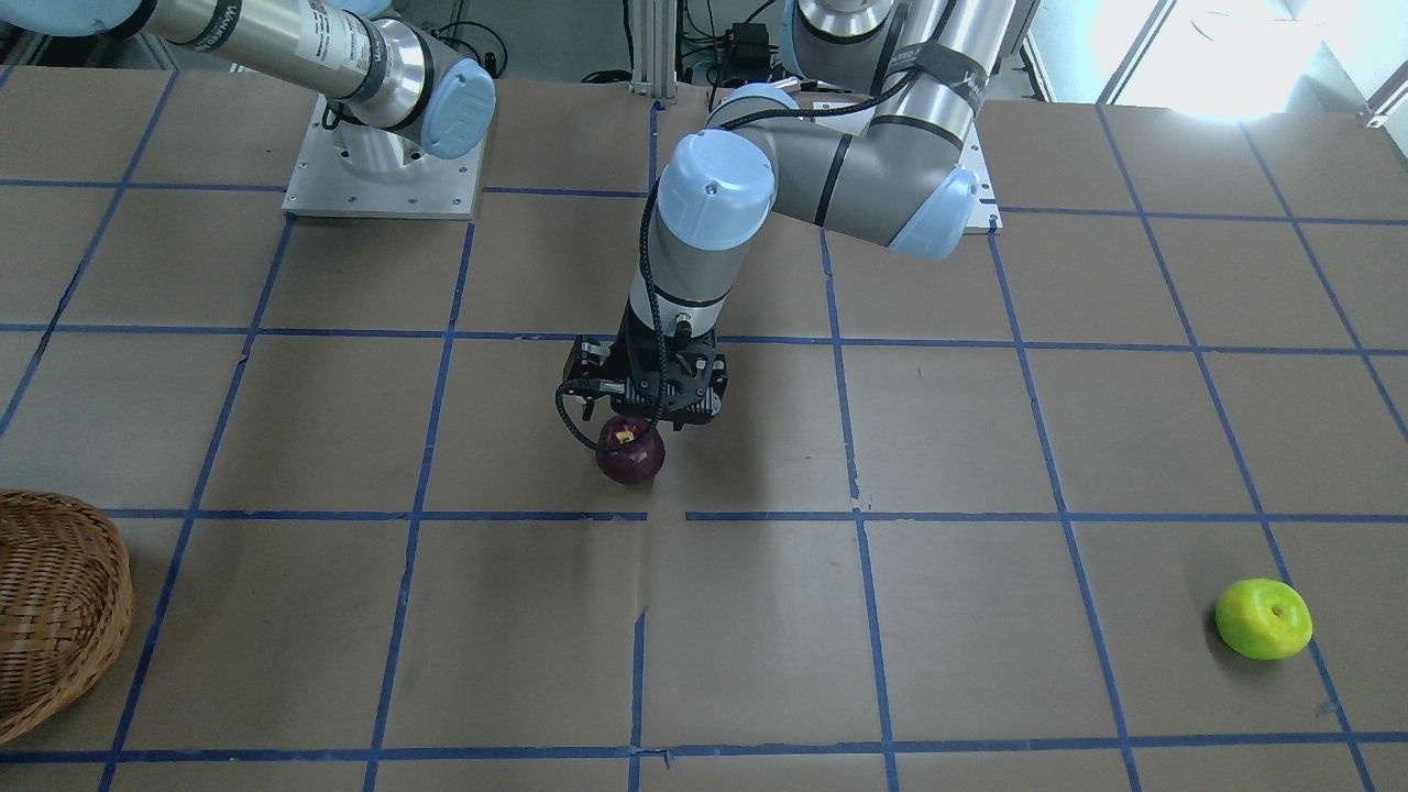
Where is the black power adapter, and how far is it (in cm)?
(744, 50), 223.1 cm
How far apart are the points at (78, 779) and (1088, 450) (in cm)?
109.3
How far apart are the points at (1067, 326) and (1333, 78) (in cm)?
225.3
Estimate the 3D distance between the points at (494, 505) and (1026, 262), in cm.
77.5
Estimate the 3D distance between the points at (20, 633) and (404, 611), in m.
0.36
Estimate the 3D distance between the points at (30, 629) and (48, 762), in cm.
12.9
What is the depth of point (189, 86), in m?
1.16
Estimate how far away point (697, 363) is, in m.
0.64
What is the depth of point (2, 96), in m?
1.13
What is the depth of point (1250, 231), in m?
1.11
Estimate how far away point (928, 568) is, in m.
0.84
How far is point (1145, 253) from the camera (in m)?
1.09
